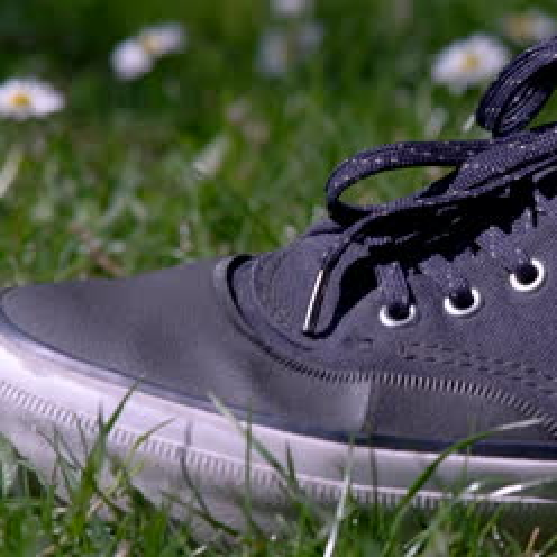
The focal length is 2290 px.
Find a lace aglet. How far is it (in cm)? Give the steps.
Position in the image: (315, 302)
Opposite edges: (306, 333), (324, 268)
Apparent size = sqrt((324 - 306)^2 + (333 - 268)^2) = 67 px
True size: about 1.5 cm
Depth = focal length * true size / apparent size = 2290 * 1.5 / 67 = 51.3 cm
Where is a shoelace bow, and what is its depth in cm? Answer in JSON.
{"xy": [510, 169], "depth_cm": 50.7}
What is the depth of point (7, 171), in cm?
73.0
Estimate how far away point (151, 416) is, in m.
0.490
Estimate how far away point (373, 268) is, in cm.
51.1
